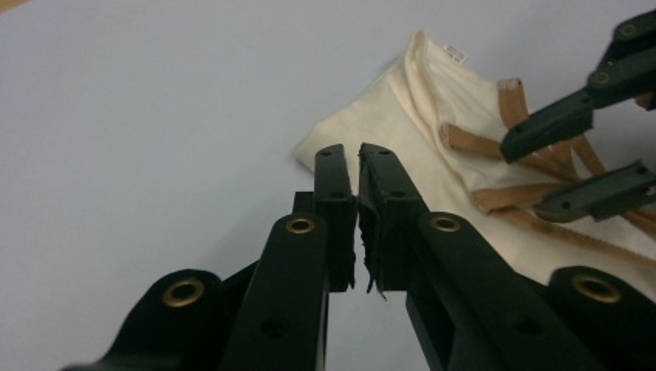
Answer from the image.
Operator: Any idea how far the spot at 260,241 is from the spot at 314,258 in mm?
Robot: 109
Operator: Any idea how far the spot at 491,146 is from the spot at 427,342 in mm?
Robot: 159
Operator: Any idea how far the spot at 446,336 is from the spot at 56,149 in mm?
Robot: 214
